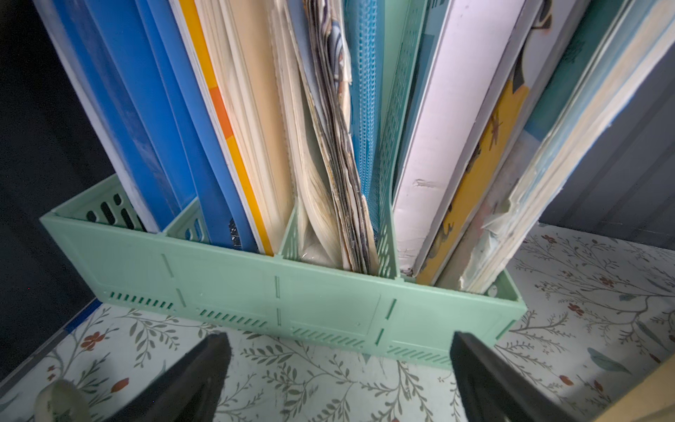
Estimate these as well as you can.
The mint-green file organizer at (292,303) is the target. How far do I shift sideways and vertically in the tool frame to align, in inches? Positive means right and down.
-1.3, 1.9
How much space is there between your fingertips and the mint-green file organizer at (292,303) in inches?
3.4
